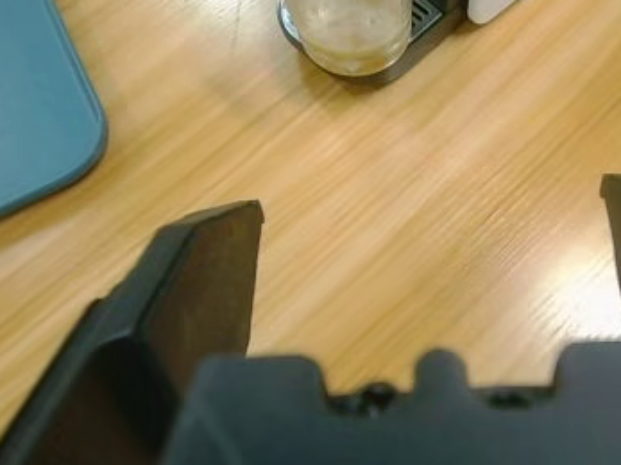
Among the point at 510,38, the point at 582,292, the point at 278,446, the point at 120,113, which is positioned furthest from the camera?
the point at 120,113

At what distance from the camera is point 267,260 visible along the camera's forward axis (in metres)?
0.30

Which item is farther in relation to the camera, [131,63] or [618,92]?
[131,63]

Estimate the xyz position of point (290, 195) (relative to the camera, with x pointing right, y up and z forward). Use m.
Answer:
(-0.010, 0.021, 0.311)

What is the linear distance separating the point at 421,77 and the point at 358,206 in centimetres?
9.3

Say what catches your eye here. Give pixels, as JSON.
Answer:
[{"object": "dark drip tray", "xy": [421, 2]}]

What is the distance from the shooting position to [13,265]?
324 mm

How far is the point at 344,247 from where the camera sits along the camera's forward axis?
0.29m

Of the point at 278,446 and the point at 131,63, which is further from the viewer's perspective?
the point at 131,63

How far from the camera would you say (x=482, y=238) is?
11.10 inches

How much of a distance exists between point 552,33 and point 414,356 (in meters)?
0.22

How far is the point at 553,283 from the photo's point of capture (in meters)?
0.27

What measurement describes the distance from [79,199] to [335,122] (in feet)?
0.49

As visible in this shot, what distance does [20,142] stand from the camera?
350 mm

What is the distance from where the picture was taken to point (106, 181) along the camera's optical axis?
0.33 m

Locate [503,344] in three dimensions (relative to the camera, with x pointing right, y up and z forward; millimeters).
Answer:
(99, -58, 261)

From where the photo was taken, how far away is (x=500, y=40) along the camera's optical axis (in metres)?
0.32

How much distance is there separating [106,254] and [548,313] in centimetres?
24.0
